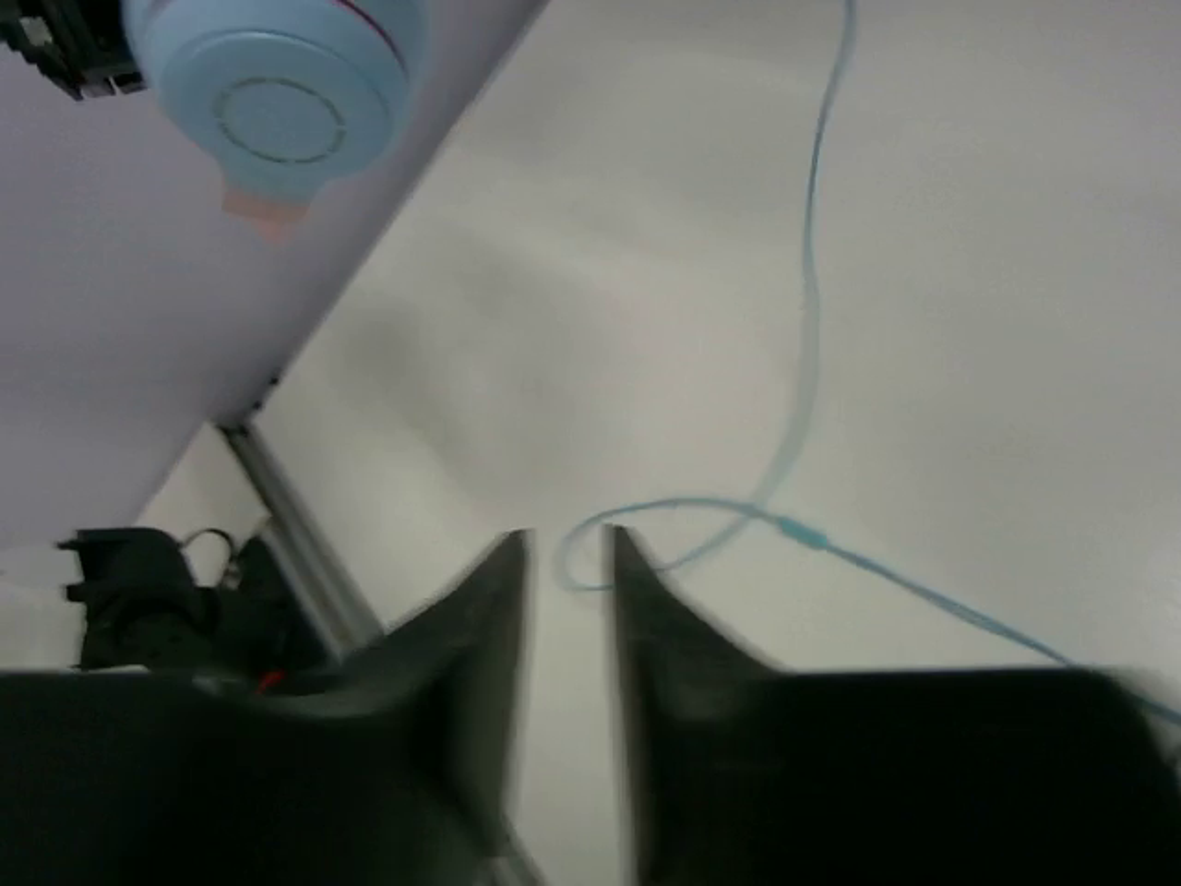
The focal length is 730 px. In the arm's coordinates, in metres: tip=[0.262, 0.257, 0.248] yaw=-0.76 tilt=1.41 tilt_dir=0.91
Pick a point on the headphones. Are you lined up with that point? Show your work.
Headphones: at (292, 91)
Spot straight below the gripper: (855, 703)
Offset right in the picture ~ -0.056 m
Offset up in the picture ~ 0.124 m
Picture right, in the arm's axes = (cos(yaw), sin(yaw)) = (cos(-0.76), sin(-0.76)) = (0.725, -0.689)
Picture up, in the arm's axes = (-sin(yaw), cos(yaw)) = (0.689, 0.725)
Move = offset right * picture right + offset up * picture up = -0.056 * (0.725, -0.689) + 0.124 * (0.689, 0.725) = (0.045, 0.128) m
Target = tip + move = (0.262, 0.257) + (0.045, 0.128) = (0.307, 0.385) m
Length of the move = sqrt(0.045**2 + 0.128**2) = 0.136 m
Lined up (within 0.02 m)? 0.136 >= 0.02, so no
